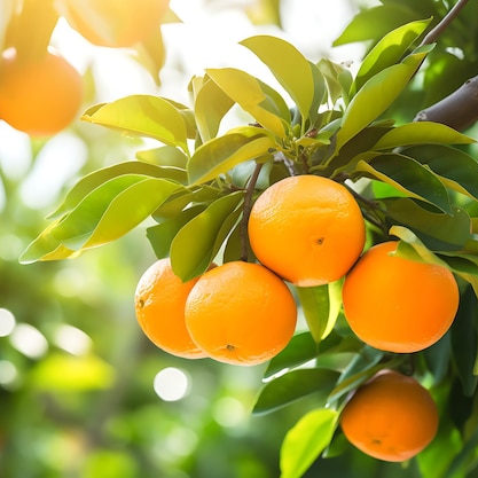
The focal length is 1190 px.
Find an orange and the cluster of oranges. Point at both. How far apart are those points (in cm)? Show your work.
Orange: pixel (307, 229), depth ≈ 72.4 cm
Cluster of oranges: pixel (303, 259), depth ≈ 73.4 cm
Offset in the image plane ≈ 1.8 cm
Depth offset = 73.4 - 72.4 = 1.0 cm
Straight-line distance = √(offset in the image plane² + depth offset²) = √(1.8² + 1.0²) = 2.1 cm
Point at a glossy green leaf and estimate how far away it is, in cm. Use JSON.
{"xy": [112, 173], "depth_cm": 83.4}
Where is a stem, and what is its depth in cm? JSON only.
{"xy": [248, 211], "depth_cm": 77.4}
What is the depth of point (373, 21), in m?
0.96
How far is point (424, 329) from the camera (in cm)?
73.5
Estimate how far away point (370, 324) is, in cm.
74.2
